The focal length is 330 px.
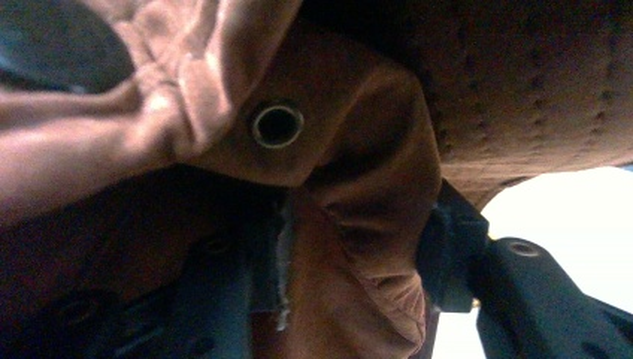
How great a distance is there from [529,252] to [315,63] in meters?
0.065

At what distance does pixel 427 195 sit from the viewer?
83 millimetres

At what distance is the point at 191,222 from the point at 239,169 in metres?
0.033

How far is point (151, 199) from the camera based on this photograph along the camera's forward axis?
3.90 inches

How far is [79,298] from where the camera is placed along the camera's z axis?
0.207 feet

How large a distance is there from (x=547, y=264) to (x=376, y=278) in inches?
1.90

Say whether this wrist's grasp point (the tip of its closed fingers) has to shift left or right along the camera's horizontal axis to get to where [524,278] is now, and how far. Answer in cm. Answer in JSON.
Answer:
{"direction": "right", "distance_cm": 3.1}

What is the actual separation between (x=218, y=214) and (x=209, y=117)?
32 mm

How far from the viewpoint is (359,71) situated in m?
0.082

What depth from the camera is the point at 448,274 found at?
0.077 meters

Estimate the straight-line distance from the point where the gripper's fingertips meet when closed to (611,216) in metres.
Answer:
0.451

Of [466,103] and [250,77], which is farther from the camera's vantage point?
[466,103]

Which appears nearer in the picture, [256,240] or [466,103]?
[256,240]

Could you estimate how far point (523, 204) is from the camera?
0.436m

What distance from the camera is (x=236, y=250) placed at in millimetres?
71

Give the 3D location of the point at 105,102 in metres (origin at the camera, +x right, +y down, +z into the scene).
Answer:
(-0.049, -0.018, 0.075)

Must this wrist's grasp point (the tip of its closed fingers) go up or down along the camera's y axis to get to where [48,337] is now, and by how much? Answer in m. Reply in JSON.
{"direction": "down", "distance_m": 0.021}

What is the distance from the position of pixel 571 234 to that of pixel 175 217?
443 millimetres

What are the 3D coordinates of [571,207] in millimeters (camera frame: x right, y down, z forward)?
(331, 36, 417)

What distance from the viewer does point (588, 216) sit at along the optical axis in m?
0.398

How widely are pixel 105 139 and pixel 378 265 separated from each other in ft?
0.250

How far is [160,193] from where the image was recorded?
3.89 inches

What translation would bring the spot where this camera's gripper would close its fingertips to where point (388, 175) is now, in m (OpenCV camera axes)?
(0.009, -0.007, -0.031)

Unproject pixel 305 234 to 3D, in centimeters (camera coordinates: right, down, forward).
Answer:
(-0.3, 1.5, 9.2)
